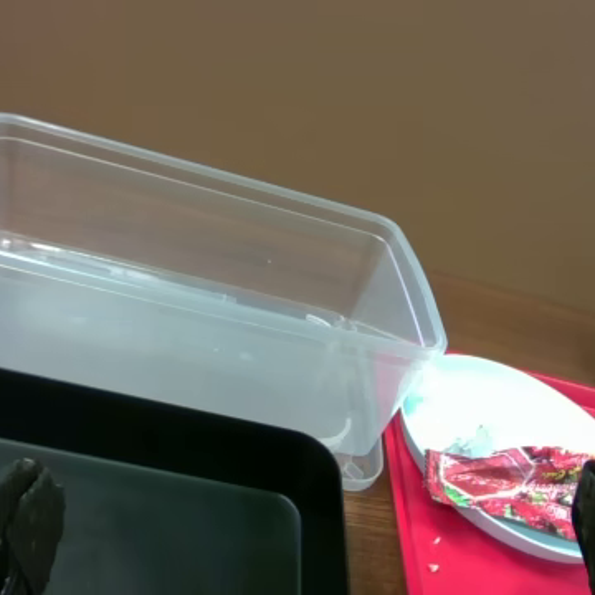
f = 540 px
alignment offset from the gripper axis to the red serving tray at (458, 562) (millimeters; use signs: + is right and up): [+79, -192]
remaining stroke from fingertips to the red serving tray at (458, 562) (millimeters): 133
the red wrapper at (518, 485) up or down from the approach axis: down
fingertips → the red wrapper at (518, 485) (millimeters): 265
